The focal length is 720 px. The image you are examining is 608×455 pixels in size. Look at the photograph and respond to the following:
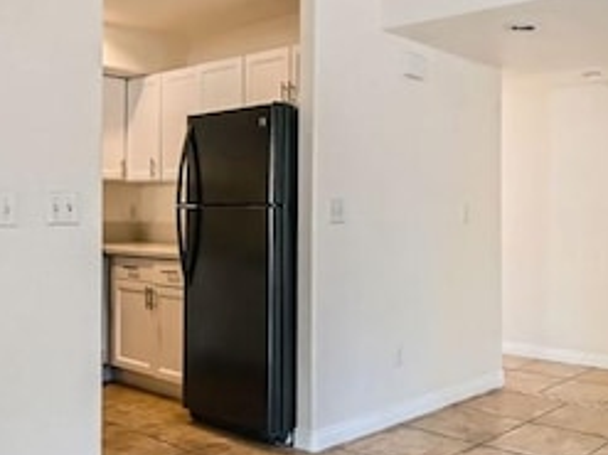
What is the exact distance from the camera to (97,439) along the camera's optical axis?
2.76m

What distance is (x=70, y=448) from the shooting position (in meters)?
2.68

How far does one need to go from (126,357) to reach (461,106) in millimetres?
2673

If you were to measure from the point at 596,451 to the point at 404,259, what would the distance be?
4.55 feet

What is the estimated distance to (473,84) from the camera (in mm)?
4353

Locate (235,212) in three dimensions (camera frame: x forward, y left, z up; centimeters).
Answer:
(369, 32, 8)

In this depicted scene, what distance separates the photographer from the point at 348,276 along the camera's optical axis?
362cm

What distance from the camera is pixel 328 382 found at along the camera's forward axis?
356 cm

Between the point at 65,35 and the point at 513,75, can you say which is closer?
the point at 65,35

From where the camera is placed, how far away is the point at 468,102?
432cm

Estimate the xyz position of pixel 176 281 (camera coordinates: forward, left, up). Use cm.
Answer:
(445, 72, -32)

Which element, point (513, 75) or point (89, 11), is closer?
point (89, 11)

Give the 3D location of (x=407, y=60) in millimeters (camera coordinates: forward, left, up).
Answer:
(3877, -586, 925)

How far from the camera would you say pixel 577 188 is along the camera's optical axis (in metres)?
5.12

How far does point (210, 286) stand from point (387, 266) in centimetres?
92

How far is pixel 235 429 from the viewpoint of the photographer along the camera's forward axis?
3.83m

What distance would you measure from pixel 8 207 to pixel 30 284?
0.86 ft

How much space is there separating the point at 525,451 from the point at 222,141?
216 cm

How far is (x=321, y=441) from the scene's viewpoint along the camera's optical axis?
11.5 feet

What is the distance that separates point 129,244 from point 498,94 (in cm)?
281
